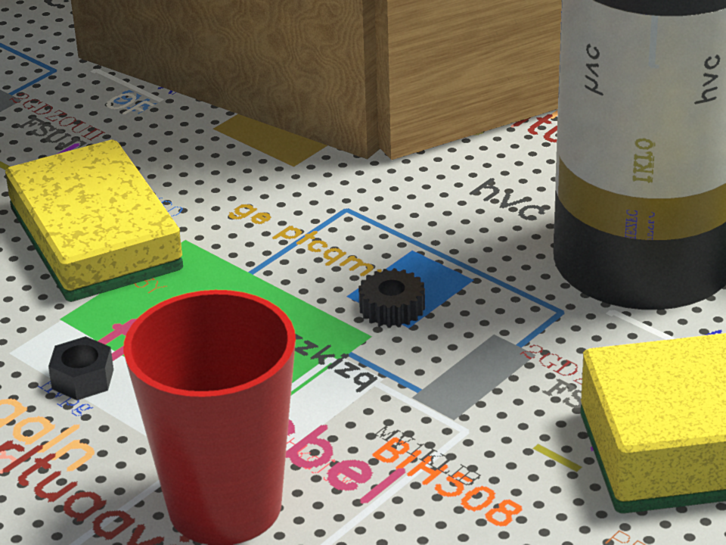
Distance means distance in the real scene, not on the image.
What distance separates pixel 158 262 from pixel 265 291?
0.054 metres

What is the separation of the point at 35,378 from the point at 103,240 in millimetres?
80

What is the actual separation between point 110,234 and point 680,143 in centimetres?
27.2

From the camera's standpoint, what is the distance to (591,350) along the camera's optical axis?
33.16 inches

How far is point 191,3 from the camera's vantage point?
1.051 meters

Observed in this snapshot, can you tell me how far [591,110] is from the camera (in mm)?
875

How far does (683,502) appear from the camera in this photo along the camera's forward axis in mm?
812

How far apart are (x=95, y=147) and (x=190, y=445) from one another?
280 mm

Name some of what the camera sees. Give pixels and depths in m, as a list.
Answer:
- gear (392, 297): 0.917 m
- cup (220, 430): 0.758 m

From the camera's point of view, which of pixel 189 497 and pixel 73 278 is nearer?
pixel 189 497

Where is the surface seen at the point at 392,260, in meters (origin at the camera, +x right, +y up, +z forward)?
(0.014, 0.006, 0.960)

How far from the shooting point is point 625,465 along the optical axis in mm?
796

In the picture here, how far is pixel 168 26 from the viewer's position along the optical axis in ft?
3.512

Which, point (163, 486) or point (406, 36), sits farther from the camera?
point (406, 36)

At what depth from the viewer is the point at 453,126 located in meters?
1.035

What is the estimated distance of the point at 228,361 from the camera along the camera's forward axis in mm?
812

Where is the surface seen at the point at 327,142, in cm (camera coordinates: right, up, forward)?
(-1.9, 6.8, 104.5)
